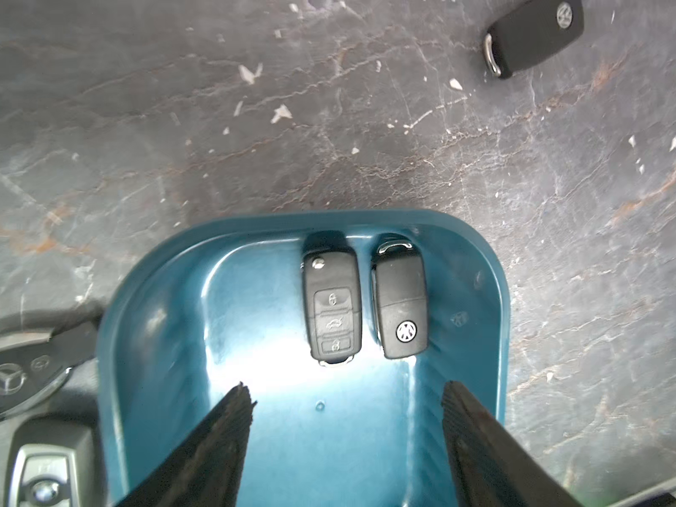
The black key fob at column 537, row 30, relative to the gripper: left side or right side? right
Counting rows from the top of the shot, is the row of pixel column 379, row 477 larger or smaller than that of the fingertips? larger
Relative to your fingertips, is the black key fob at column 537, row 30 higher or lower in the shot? higher
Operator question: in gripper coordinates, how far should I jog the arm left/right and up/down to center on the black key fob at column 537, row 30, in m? right 0.116 m, up 0.118 m
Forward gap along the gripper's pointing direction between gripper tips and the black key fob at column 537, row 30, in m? 0.145 m
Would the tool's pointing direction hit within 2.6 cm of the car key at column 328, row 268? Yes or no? yes
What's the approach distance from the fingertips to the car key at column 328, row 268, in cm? 7.1 cm
